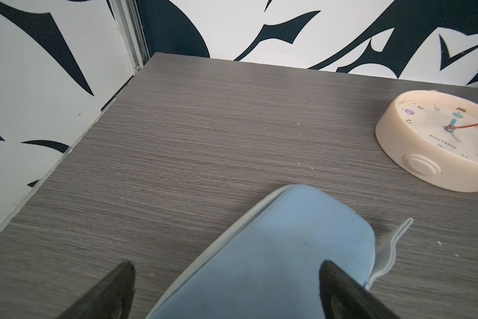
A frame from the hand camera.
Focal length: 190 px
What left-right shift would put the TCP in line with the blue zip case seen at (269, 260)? right: 1.3in
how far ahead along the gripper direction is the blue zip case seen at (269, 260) 0.8in
